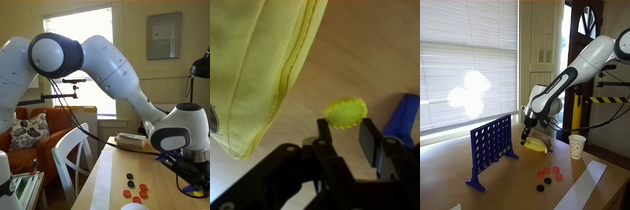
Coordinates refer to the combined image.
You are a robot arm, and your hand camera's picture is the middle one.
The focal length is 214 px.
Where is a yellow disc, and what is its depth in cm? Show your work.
Position in the image: (346, 112)
Edge pixels: (324, 117), (367, 108)
Size in the image = sqrt((367 - 324)**2 + (117 - 108)**2) = 44 px
True size ~ 3.3 cm
Distance = focal length * true size / size in the image = 214 * 3.3 / 44 = 16.0 cm
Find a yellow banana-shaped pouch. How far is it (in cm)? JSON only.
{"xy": [244, 67], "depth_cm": 13.9}
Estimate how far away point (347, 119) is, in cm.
16.3
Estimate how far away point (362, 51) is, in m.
0.19
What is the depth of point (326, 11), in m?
0.17
